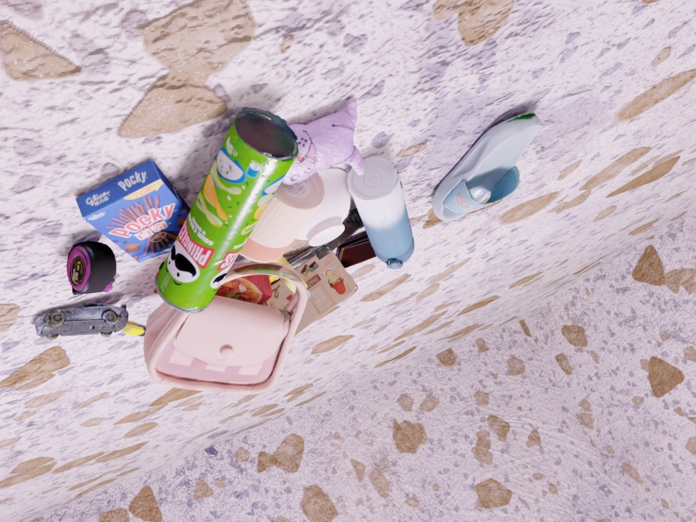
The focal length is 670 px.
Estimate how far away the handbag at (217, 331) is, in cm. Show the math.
Edge pixels: (145, 325), (298, 325)
Physical size across the view ≈ 20.1 cm
Size in pixels = 298 - 145 = 153 px
Distance from the camera = focal length * physical size / size in pixels = 670 * 20.1 / 153 = 88.0 cm
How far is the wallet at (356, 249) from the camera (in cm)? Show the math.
Edge pixels: (338, 257), (370, 243)
Physical size across the view ≈ 6.1 cm
Size in pixels = sqrt((370 - 338)^2 + (257 - 243)^2) = 35 px
Distance from the camera = focal length * physical size / size in pixels = 670 * 6.1 / 35 = 116.8 cm
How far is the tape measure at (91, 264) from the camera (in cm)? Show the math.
Edge pixels: (91, 241), (91, 293)
Physical size across the view ≈ 5.7 cm
Size in pixels = 293 - 241 = 52 px
Distance from the camera = focal length * physical size / size in pixels = 670 * 5.7 / 52 = 73.4 cm
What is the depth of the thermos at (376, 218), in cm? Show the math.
Edge pixels: (363, 159), (405, 262)
Physical size across the view ≈ 15.3 cm
Size in pixels = sqrt((405 - 363)^2 + (262 - 159)^2) = 111 px
Distance from the camera = focal length * physical size / size in pixels = 670 * 15.3 / 111 = 92.4 cm
